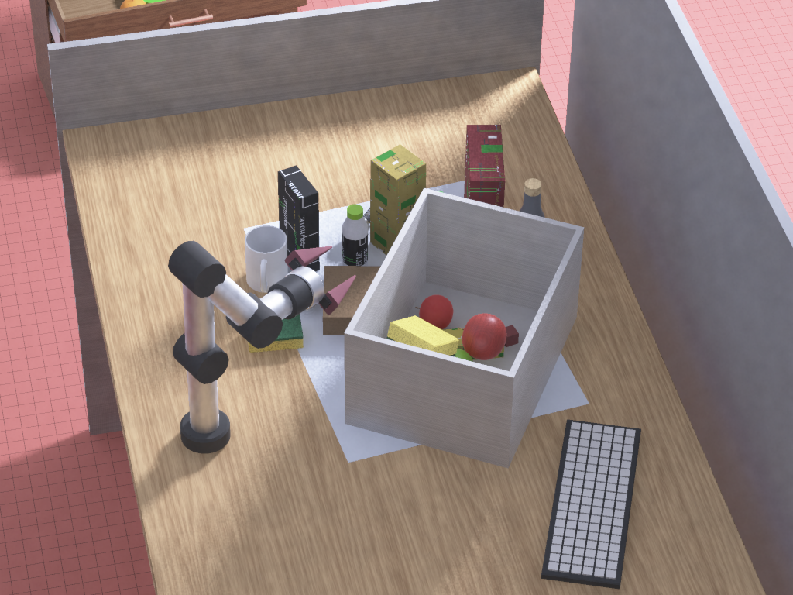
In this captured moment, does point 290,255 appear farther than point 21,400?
No

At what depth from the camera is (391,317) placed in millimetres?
4343

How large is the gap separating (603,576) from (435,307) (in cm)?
64.7

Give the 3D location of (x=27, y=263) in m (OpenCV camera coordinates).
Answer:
(-0.883, -0.082, 5.847)

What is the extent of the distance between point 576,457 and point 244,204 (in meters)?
0.898

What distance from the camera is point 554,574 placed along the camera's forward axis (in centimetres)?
399.8

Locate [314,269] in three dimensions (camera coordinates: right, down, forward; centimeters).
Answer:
(-15.2, -5.1, 454.1)

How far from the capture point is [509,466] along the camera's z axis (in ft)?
13.746

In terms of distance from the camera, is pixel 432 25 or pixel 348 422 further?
pixel 432 25

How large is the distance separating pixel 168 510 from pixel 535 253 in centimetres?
81.4

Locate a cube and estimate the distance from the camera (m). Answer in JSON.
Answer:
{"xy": [511, 336], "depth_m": 4.387}

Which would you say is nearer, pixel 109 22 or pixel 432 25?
pixel 432 25

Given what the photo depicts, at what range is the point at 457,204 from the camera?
14.326 ft

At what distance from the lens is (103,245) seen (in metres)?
4.593

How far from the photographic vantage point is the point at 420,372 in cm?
410.8

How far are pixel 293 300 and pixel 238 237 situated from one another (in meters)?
0.563

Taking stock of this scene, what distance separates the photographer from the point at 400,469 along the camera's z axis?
13.728ft

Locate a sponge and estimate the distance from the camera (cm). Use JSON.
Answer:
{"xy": [422, 335], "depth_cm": 416.0}

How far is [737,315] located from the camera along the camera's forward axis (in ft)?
13.743
